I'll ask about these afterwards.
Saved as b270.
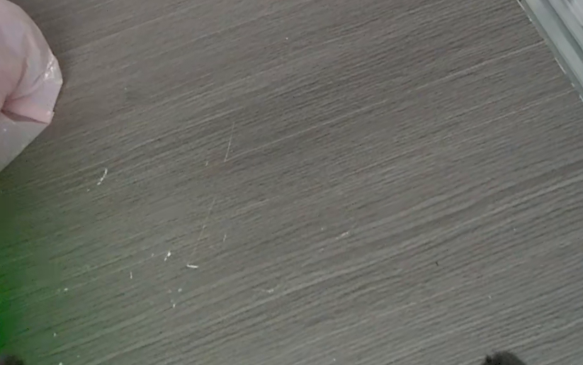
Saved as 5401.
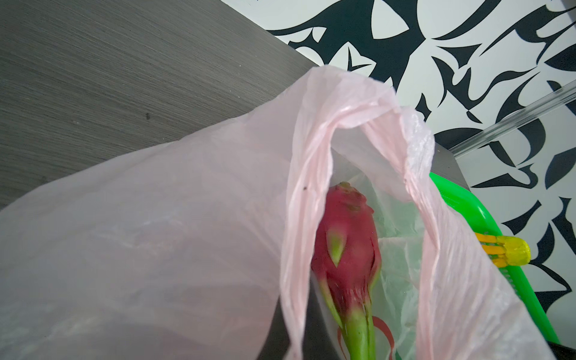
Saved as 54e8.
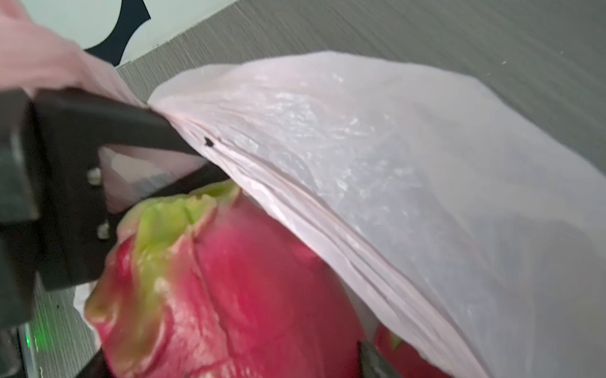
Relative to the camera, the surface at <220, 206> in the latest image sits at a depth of 3.3 in.
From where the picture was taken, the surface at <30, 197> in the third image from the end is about 13.1 in away.
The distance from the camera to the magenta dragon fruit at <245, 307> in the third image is 2.8 in.
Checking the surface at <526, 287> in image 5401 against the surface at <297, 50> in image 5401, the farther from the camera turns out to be the surface at <297, 50> in image 5401.
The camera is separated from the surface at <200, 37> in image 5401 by 13.4 in.
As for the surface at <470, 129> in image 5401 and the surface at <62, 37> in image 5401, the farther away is the surface at <470, 129> in image 5401.
